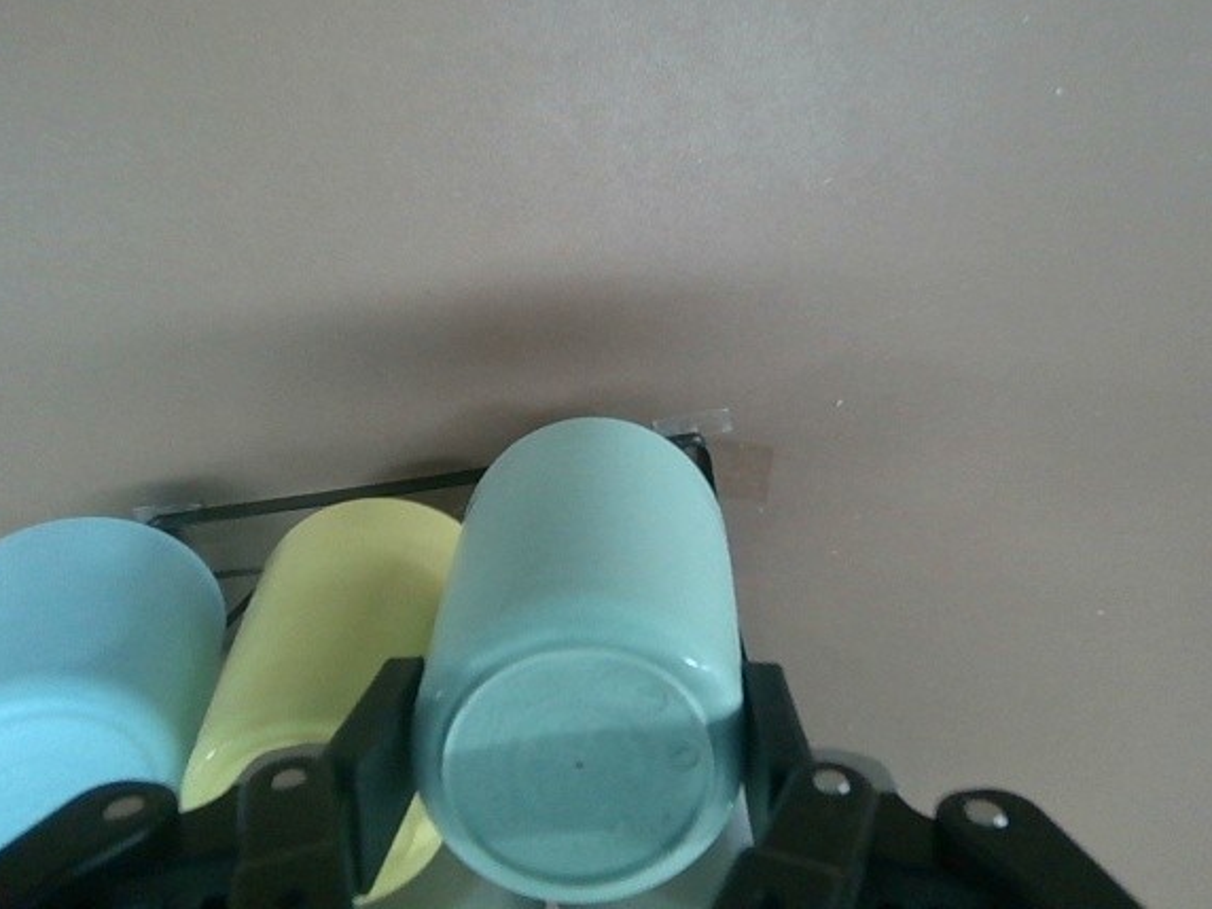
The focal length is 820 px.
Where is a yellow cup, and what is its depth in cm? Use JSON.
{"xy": [331, 624], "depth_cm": 20.4}
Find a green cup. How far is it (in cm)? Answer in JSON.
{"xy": [585, 592], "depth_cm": 13.6}
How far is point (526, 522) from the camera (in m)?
0.16
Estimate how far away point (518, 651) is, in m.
0.13
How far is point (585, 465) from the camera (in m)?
0.18
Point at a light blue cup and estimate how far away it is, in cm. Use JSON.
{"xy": [66, 679], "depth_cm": 19.7}
